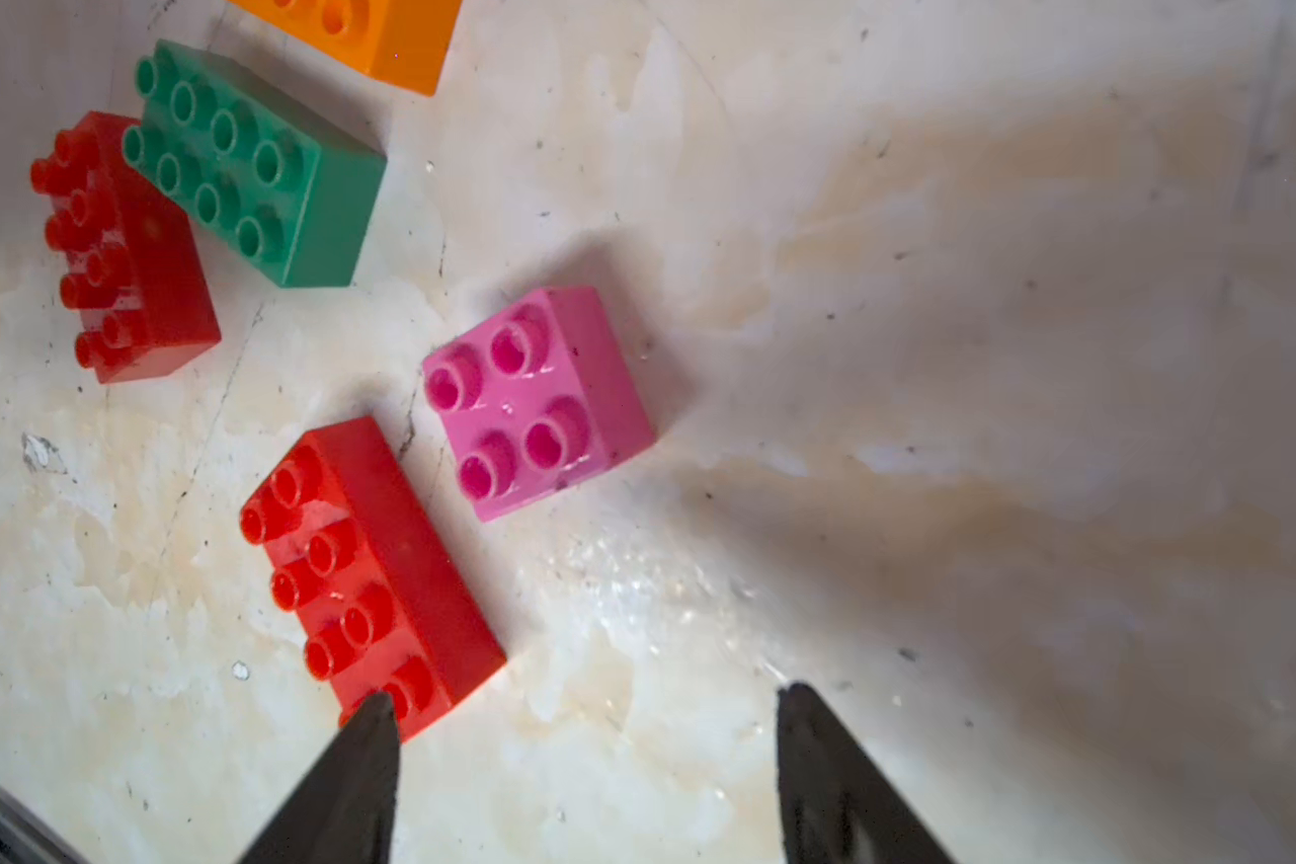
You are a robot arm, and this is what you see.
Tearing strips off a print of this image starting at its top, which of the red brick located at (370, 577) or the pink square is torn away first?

The pink square

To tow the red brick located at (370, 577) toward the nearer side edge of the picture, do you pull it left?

Yes

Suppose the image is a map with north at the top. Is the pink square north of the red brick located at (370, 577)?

Yes

